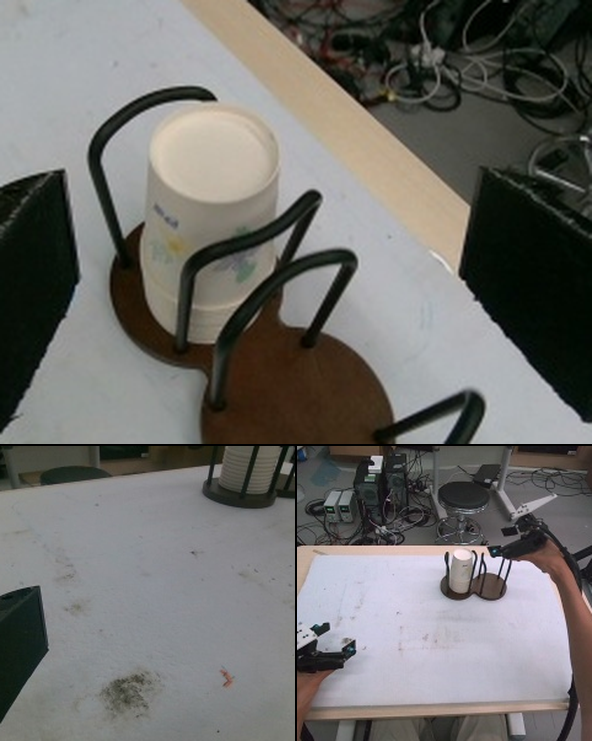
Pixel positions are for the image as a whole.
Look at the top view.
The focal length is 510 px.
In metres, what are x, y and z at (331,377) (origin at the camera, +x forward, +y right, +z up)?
(0.289, 0.019, -0.088)

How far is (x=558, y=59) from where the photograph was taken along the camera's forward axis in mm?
1552

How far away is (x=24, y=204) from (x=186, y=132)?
0.417ft

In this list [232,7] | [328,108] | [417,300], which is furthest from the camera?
[232,7]

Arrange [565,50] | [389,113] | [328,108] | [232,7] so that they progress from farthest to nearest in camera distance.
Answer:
1. [565,50]
2. [389,113]
3. [232,7]
4. [328,108]

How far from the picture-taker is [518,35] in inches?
61.87

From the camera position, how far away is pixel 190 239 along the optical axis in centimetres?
20.2

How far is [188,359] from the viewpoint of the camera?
0.909ft

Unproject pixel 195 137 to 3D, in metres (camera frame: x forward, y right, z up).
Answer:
(0.203, -0.041, 0.035)

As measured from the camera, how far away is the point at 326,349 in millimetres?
297

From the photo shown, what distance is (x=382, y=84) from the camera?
1439 mm

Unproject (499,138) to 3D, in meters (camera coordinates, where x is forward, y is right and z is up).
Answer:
(1.416, 0.526, 0.218)

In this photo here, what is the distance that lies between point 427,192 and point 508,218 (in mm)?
318

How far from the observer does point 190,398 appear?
0.277 metres

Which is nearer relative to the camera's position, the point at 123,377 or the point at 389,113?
the point at 123,377

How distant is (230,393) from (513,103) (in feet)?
4.722

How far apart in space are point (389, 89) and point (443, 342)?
1.187 metres

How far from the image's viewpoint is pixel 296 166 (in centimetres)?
37.6

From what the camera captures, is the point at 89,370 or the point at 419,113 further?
the point at 419,113

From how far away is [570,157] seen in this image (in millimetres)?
1322

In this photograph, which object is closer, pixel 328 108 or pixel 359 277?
pixel 359 277

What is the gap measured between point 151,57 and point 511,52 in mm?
1447

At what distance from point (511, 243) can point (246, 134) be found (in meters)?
0.129
